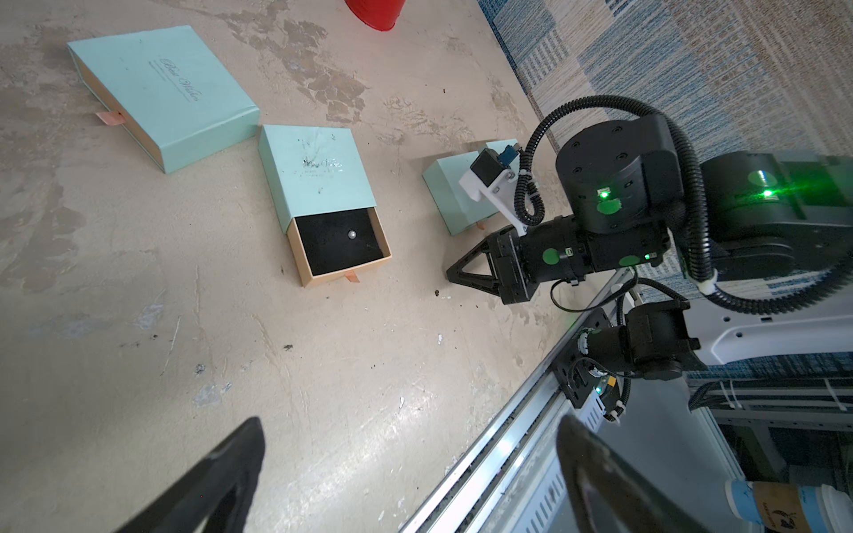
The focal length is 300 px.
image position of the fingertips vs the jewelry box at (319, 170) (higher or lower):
lower
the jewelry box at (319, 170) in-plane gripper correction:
left: 87 mm, then up: 30 mm
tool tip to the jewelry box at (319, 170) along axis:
222 mm
